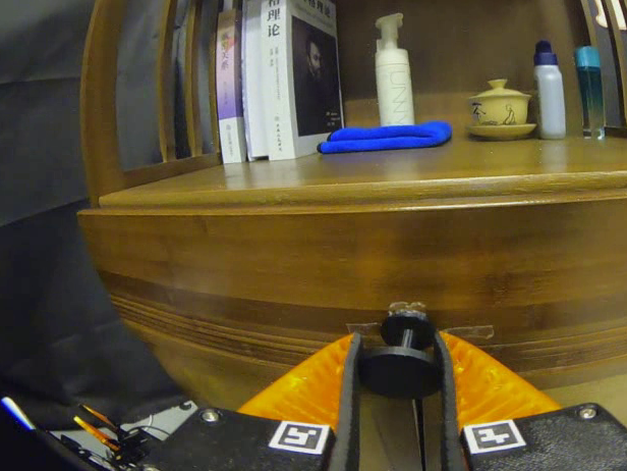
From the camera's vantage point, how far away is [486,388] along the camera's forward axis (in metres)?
0.09

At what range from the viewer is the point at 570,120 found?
0.36 metres

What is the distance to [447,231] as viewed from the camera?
14.2 centimetres

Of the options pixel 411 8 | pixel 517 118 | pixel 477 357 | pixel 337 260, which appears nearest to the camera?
pixel 477 357

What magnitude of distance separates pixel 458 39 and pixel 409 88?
15.4 cm

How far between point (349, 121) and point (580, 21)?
1.407 feet

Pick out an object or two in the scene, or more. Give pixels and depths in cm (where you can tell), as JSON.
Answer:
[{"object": "black drawer knob", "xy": [400, 366], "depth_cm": 12.4}, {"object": "wooden drawer", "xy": [439, 269], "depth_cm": 14.9}, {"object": "countertop", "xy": [449, 171]}]

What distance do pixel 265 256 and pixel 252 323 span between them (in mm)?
58

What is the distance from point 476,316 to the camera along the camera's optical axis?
0.15 metres

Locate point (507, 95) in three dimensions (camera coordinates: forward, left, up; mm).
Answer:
(293, -209, 178)

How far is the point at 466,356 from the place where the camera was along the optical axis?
0.382ft

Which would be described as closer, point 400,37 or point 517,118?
point 517,118

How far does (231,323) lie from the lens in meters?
0.22

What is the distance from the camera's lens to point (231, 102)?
1.267 ft

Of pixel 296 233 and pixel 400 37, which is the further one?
pixel 400 37

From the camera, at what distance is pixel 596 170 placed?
11.9 centimetres

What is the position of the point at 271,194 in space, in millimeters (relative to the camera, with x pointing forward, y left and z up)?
(185, 24, 26)

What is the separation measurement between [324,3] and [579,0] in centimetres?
40.2
